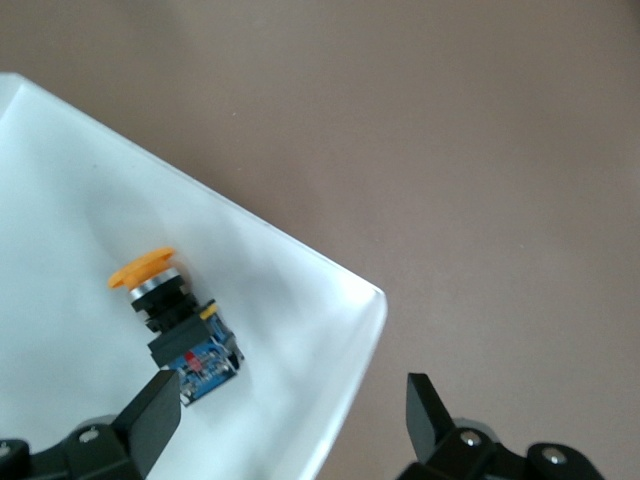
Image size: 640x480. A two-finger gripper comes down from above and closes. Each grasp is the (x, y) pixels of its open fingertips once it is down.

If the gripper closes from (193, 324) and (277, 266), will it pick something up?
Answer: No

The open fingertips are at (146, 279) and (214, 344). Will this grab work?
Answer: No

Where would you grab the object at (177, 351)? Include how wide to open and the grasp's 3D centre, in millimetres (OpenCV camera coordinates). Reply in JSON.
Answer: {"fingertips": [[143, 345], [228, 289]], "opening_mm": 60, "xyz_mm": [-79, 44, 225]}

